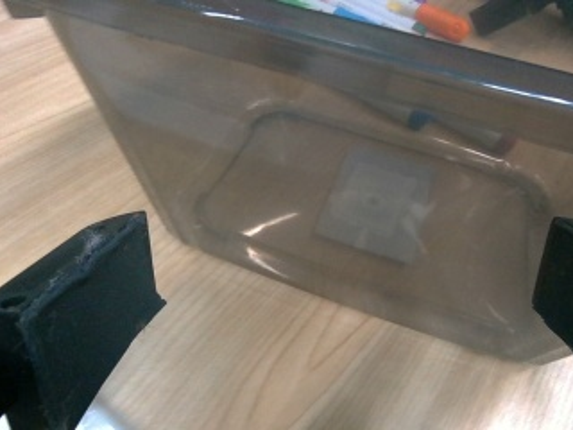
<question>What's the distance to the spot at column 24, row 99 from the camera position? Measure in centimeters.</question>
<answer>Roughly 25.7 cm</answer>
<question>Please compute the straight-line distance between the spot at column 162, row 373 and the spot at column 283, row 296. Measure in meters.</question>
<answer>Roughly 0.059 m</answer>
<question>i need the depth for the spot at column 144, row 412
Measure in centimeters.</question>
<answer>Roughly 14.8 cm</answer>
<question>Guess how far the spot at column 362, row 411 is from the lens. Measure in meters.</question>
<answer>Roughly 0.150 m</answer>
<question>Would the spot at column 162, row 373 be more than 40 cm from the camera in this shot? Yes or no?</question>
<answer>No</answer>
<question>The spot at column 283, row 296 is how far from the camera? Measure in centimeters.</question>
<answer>Roughly 17.9 cm</answer>
